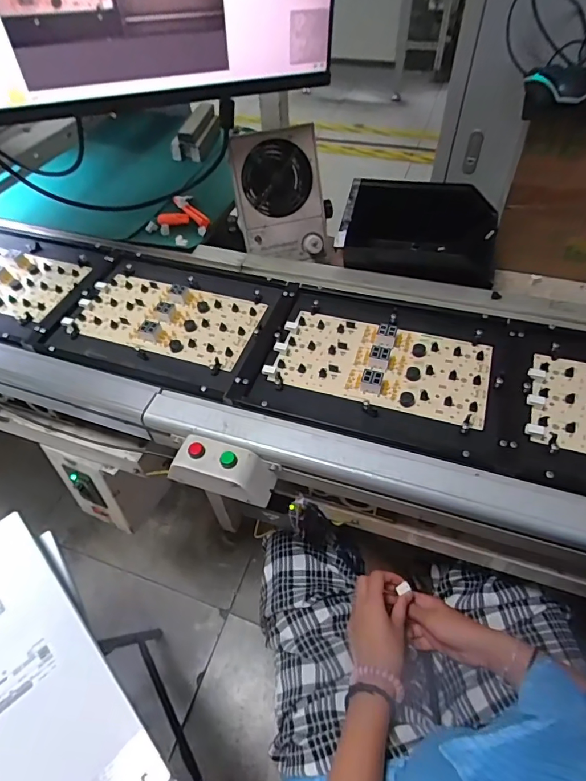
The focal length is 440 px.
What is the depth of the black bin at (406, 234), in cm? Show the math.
Endpoints: (341, 218), (496, 240)
True size ~ 24.7 cm
Size in pixels = sqrt((496 - 341)**2 + (240 - 218)**2) = 157 px
Depth = focal length * true size / size in pixels = 440 * 24.7 / 157 = 69.2 cm
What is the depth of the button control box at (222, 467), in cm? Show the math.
Endpoints: (176, 453), (275, 485)
True size ~ 11.6 cm
Size in pixels = sqrt((275 - 176)**2 + (485 - 453)**2) = 104 px
Depth = focal length * true size / size in pixels = 440 * 11.6 / 104 = 49.1 cm
